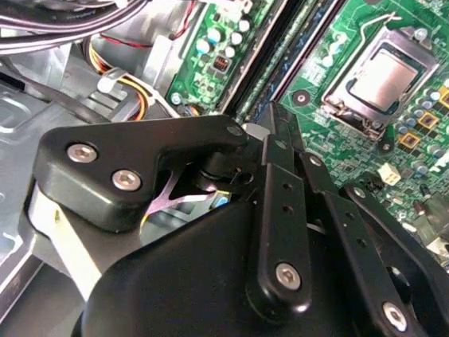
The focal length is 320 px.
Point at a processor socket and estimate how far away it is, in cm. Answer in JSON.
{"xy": [370, 92], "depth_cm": 20.6}
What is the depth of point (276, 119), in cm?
15.4
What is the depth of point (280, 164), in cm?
11.2
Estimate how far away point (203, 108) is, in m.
0.221
